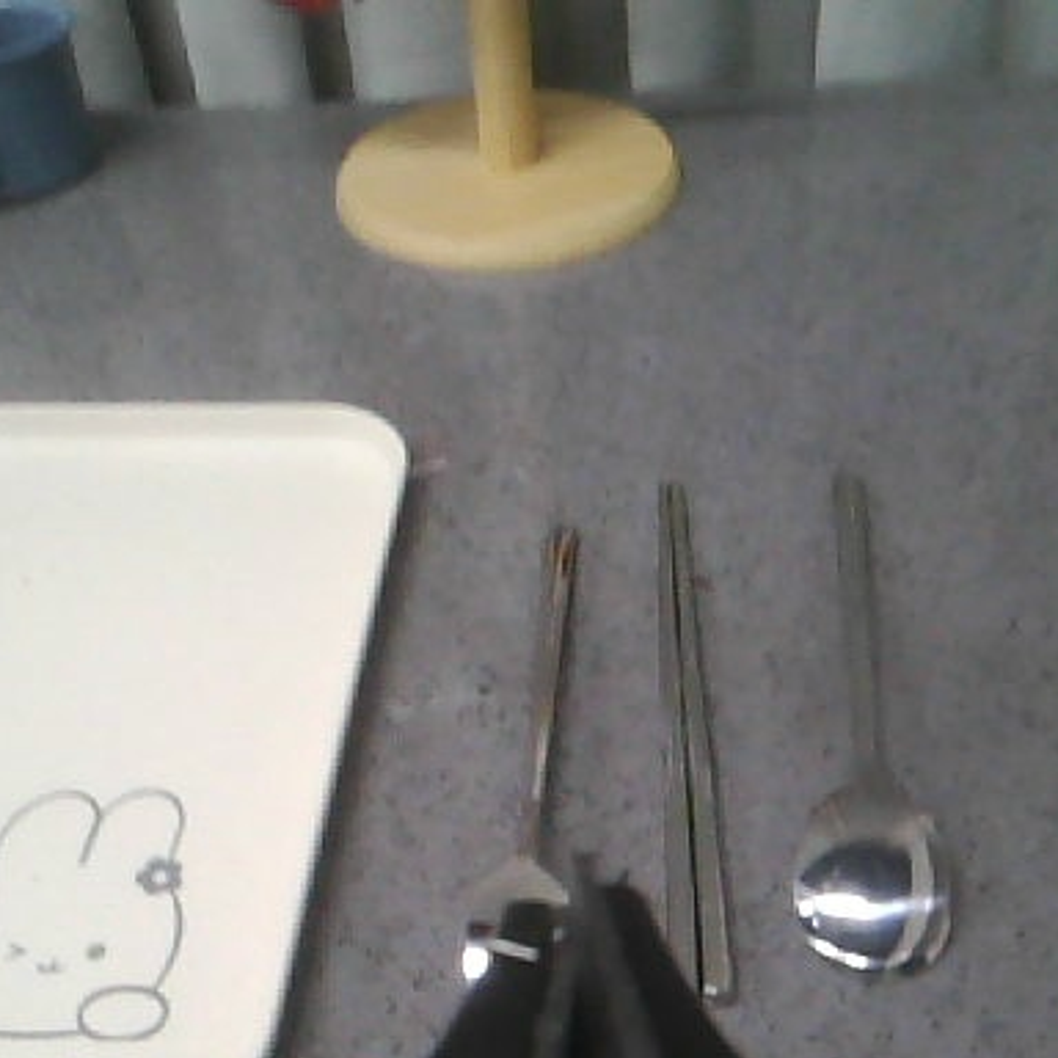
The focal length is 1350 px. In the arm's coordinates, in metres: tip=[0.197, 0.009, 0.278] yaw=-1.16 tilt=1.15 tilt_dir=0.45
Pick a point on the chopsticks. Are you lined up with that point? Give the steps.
Chopsticks: pixel (690, 728)
Spot straight below the gripper: below the image
Gap right in the image ≈ 0.016 m
Gap up in the image ≈ 0.180 m
Image right, in the arm's axes = (cos(yaw), sin(yaw)) = (cos(-1.16), sin(-1.16)) = (0.399, -0.917)
Image up, in the arm's axes = (-sin(yaw), cos(yaw)) = (0.917, 0.399)
Move = gap right × image right + gap up × image up = 0.016 × (0.399, -0.917) + 0.180 × (0.917, 0.399) = (0.171, 0.057) m
Goal = tip + move = (0.197, 0.009) + (0.171, 0.057) = (0.368, 0.066) m
Length of the move = √(0.171² + 0.057²) = 0.180 m
Lined up (within 0.02 m)? 0.180 ≥ 0.02, so no
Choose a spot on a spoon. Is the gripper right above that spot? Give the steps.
Spoon: pixel (866, 827)
Spot straight below the gripper: below the image
Gap right in the image ≈ 0.056 m
Gap up in the image ≈ 0.145 m
Image right, in the arm's axes = (cos(yaw), sin(yaw)) = (cos(-1.16), sin(-1.16)) = (0.399, -0.917)
Image up, in the arm's axes = (-sin(yaw), cos(yaw)) = (0.917, 0.399)
Move = gap right × image right + gap up × image up = 0.056 × (0.399, -0.917) + 0.145 × (0.917, 0.399) = (0.155, 0.007) m
Goal = tip + move = (0.197, 0.009) + (0.155, 0.007) = (0.352, 0.016) m
Length of the move = √(0.155² + 0.007²) = 0.155 m
Lined up (within 0.02 m)? 0.155 ≥ 0.02, so no
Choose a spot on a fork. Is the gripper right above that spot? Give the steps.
Fork: pixel (541, 745)
Spot straight below the gripper: below the image
Gap right in the image ≈ -0.024 m
Gap up in the image ≈ 0.175 m
Image right, in the arm's axes = (cos(yaw), sin(yaw)) = (cos(-1.16), sin(-1.16)) = (0.399, -0.917)
Image up, in the arm's axes = (-sin(yaw), cos(yaw)) = (0.917, 0.399)
Move = gap right × image right + gap up × image up = -0.024 × (0.399, -0.917) + 0.175 × (0.917, 0.399) = (0.151, 0.092) m
Goal = tip + move = (0.197, 0.009) + (0.151, 0.092) = (0.348, 0.101) m
Length of the move = √(0.151² + 0.092²) = 0.177 m
Lined up (within 0.02 m)? 0.177 ≥ 0.02, so no
